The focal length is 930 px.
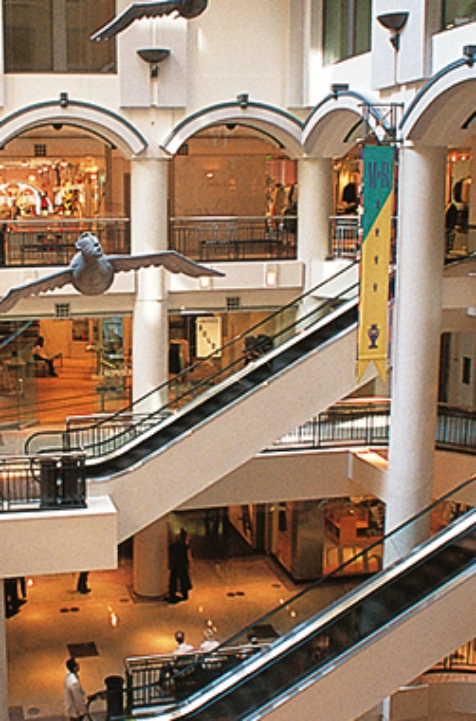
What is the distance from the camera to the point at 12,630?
16.6 m

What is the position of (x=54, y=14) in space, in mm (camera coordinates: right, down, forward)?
(-3271, -6158, 15952)

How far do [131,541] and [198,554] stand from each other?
180 cm

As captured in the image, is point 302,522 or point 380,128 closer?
point 380,128

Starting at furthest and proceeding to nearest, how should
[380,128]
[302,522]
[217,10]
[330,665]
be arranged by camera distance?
[302,522]
[217,10]
[380,128]
[330,665]

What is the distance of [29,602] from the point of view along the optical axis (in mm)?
17785

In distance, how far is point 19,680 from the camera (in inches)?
589

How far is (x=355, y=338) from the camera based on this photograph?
48.9ft

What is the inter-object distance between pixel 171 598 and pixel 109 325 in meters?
7.17

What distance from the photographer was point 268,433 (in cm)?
1484

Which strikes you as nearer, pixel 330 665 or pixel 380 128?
pixel 330 665

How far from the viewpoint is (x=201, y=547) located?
69.8 feet

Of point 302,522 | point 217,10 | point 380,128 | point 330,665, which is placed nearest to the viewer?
point 330,665

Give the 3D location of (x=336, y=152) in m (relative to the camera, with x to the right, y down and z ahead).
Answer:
(1.79, -3.93, 17.77)

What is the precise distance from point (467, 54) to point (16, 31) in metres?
8.31

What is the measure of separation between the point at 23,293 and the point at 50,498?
2939mm

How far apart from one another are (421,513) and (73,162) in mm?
13978

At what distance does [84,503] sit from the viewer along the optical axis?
1315cm

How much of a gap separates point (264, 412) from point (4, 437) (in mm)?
5457

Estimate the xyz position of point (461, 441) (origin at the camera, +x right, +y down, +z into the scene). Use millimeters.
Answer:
(3473, 1258, 15488)

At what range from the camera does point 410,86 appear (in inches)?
519

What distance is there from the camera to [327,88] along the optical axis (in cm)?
1673
